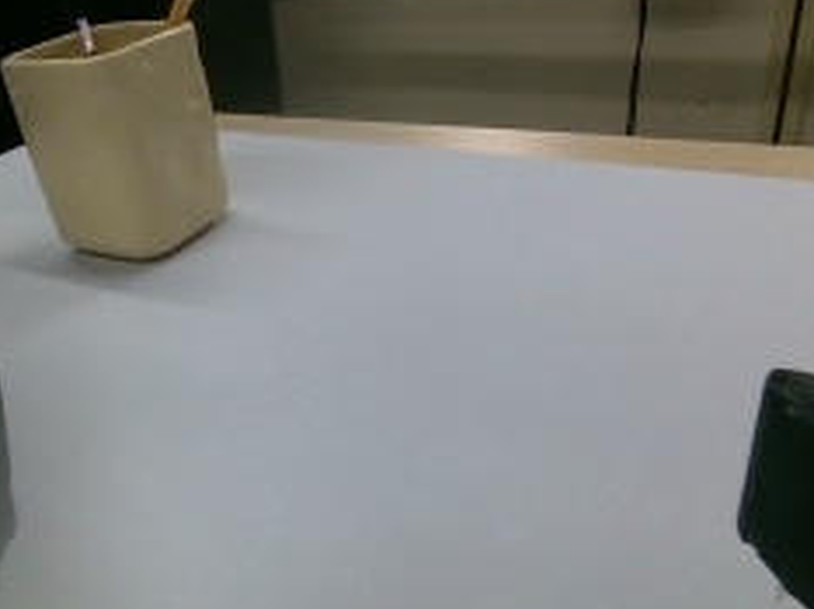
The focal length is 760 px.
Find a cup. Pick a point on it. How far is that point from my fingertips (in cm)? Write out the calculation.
Where the fingertips would meet: pixel (365, 387), depth ≈ 11.2 cm
Cup: pixel (120, 137), depth ≈ 37.1 cm
Forward = object depth − fingertip depth = 37.1 − 11.2 = 25.9 cm
Right of the fingertips ≈ -10.0 cm
Down from the fingertips ≈ -10.8 cm
Straight-line distance = √(forward² + right² + down²) = √(25.9² + (-10.0)² + (-10.8)²) = 29.8 cm
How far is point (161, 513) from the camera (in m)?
0.247
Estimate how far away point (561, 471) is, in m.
0.234
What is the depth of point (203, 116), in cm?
40.6
